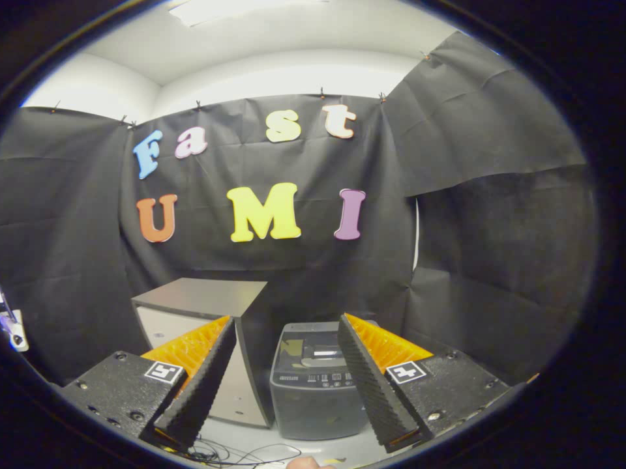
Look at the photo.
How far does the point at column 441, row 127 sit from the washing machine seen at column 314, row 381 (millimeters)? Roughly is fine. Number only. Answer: 996
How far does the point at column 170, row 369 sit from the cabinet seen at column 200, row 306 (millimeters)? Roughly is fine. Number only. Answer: 470
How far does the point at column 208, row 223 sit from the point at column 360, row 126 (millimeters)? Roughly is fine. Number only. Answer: 996
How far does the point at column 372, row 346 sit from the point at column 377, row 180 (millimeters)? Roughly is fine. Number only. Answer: 1017
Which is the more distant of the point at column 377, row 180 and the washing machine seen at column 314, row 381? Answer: point at column 377, row 180
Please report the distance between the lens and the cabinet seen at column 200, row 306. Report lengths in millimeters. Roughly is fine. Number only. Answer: 444
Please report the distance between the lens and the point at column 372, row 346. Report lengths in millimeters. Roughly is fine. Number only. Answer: 101
